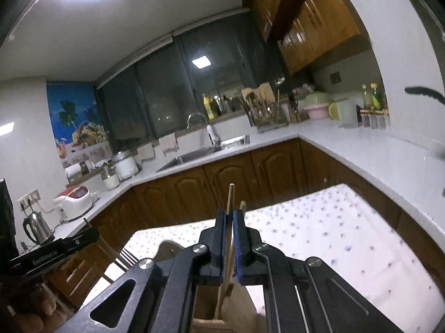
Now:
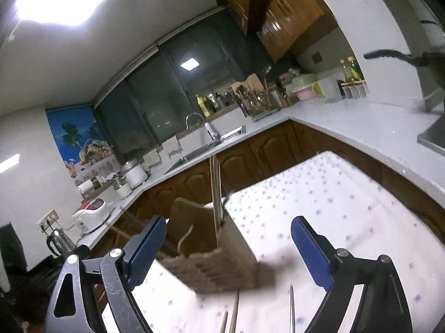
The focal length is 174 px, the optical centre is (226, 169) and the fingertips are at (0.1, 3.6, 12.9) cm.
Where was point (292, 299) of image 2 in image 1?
out of view
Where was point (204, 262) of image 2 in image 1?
[199, 325]
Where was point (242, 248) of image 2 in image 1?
[245, 308]
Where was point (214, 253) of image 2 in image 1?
[214, 322]
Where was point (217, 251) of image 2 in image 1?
[219, 322]
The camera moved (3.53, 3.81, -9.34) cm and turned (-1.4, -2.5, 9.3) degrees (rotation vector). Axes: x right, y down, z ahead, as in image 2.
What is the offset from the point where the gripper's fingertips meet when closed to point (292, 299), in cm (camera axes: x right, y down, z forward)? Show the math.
In image 1: out of view, so can't triangulate
Depth by eye ≈ 19.5 cm
Right of the camera ≈ 9.9 cm
Down from the camera ≈ 19.9 cm
From the fingertips = (right, down, depth) - fingertips = (9.9, 19.9, 19.5) - (0.1, 3.6, 12.9) = (9.8, 16.3, 6.6) cm
If I closed now, would that point be between the fingertips? no
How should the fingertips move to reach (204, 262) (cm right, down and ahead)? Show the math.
In image 1: (199, 325)
Lens distortion: too large to triangulate
Depth by eye ≈ 23.7 cm
Right of the camera ≈ -3.5 cm
Down from the camera ≈ 14.2 cm
From the fingertips = (right, down, depth) - fingertips = (-3.5, 14.2, 23.7) - (0.1, 3.6, 12.9) = (-3.6, 10.6, 10.8) cm
If I closed now, would that point be between the fingertips? no
